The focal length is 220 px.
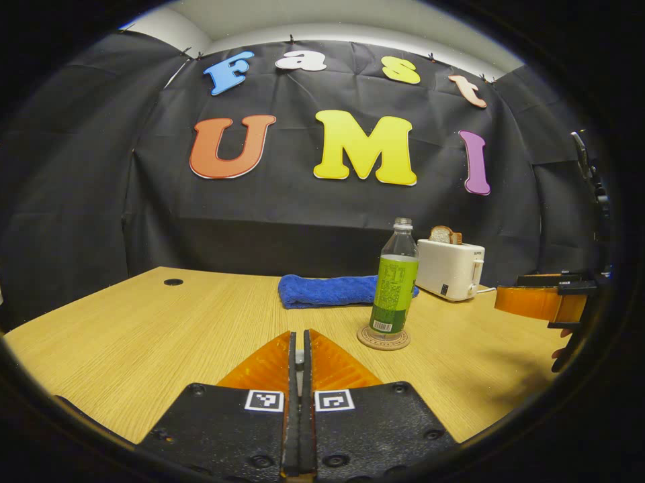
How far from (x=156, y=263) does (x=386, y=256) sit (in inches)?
29.58

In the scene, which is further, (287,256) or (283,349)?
(287,256)

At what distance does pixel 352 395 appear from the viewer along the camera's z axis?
68 millimetres

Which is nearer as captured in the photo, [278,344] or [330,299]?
[278,344]

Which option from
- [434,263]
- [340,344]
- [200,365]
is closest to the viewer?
[200,365]

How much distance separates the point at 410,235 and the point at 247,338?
29.6 cm

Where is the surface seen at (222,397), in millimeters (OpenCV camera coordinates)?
(-38, 73, 58)

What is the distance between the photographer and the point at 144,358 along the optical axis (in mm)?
154

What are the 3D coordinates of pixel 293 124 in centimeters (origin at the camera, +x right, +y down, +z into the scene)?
(-8.7, -46.4, 64.1)

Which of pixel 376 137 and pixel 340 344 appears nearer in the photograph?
pixel 340 344

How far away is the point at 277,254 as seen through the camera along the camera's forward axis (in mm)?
632

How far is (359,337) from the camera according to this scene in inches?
11.87

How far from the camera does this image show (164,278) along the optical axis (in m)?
0.48

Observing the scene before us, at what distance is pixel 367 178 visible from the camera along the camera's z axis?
64.9 centimetres

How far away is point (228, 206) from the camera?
0.62 m

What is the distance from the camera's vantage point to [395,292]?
0.937 feet

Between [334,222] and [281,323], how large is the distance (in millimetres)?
392

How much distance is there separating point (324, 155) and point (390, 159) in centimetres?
22.1

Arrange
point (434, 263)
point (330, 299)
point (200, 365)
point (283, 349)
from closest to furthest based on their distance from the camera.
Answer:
1. point (283, 349)
2. point (200, 365)
3. point (330, 299)
4. point (434, 263)

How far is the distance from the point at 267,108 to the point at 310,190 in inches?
16.53

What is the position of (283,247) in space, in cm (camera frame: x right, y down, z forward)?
(-11.7, 2.2, 63.2)

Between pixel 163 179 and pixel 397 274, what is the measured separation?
0.80m

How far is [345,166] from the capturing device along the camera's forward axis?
64.6 centimetres
